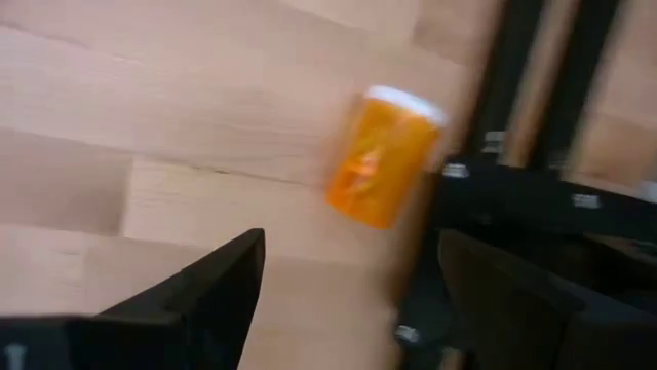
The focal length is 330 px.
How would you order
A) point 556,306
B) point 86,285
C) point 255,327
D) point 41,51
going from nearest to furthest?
point 556,306
point 41,51
point 86,285
point 255,327

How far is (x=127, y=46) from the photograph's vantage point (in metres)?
0.166

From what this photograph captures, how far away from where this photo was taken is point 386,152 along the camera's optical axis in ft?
0.554

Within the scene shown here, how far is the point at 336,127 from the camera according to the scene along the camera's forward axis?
0.199 meters

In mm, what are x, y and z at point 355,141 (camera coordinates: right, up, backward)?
(13, 24, -180)

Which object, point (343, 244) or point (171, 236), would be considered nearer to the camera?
point (171, 236)

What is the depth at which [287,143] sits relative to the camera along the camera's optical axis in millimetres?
195

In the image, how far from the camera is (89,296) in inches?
7.38

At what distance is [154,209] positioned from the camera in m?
0.185

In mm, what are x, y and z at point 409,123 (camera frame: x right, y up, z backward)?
(38, 31, -163)

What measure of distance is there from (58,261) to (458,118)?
0.822 feet

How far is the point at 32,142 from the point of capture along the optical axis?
0.165 metres

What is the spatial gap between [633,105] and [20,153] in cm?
36.8

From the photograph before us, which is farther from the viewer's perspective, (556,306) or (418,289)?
(418,289)

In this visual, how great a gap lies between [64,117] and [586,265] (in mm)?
257

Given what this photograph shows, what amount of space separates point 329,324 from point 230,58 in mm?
180

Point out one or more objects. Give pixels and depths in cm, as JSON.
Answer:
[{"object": "orange bottle", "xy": [382, 155], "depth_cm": 17.0}]

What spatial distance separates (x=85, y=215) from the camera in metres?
0.178
